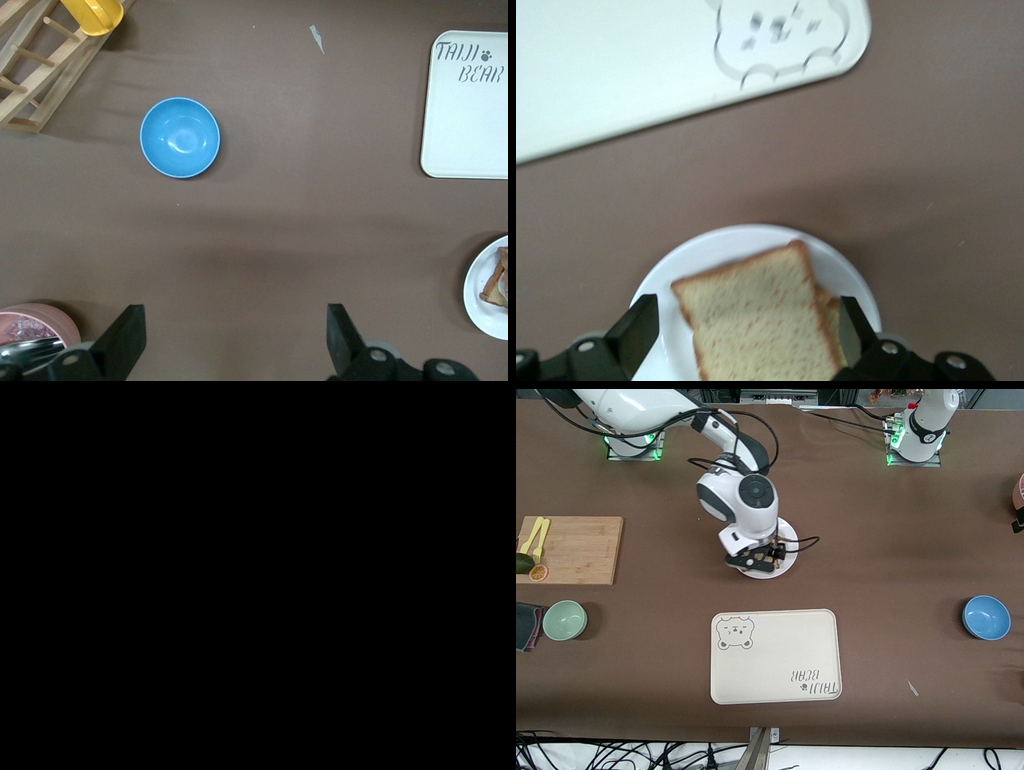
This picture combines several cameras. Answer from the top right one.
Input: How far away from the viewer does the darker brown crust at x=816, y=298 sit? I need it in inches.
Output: 9.3 inches
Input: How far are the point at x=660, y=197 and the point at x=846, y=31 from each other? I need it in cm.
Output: 22.2 centimetres
